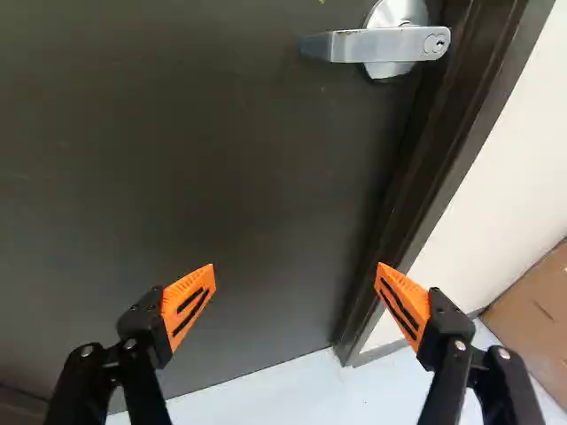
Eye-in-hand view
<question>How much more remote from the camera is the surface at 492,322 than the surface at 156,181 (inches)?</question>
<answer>25.9</answer>
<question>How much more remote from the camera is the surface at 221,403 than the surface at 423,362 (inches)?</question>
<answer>25.3</answer>
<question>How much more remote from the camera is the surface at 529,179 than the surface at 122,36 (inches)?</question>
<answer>9.0</answer>
